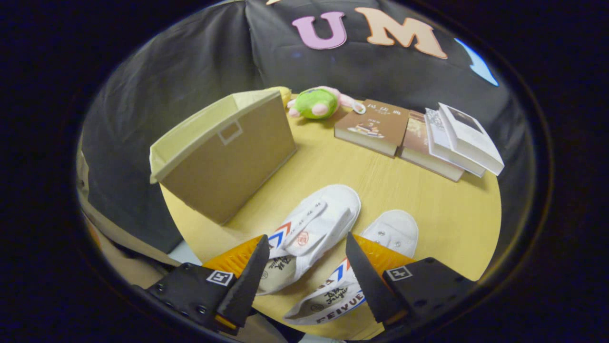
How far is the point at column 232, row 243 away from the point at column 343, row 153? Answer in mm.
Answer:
310 millimeters
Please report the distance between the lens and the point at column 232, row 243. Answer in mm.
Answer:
231 millimeters
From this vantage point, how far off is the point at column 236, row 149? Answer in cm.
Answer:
23.5 centimeters
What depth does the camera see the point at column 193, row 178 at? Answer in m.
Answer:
0.183 meters
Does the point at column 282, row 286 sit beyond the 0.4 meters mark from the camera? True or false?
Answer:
false
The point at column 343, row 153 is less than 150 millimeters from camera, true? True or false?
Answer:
false
